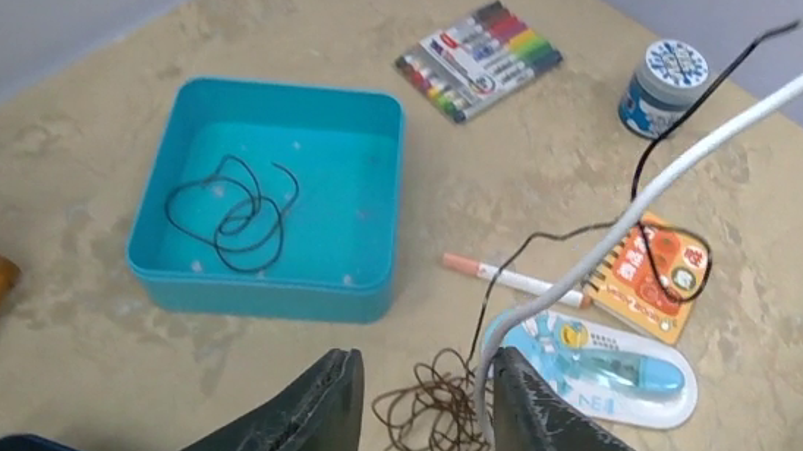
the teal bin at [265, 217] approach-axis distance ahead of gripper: 29 cm
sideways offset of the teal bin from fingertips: left: 15 cm
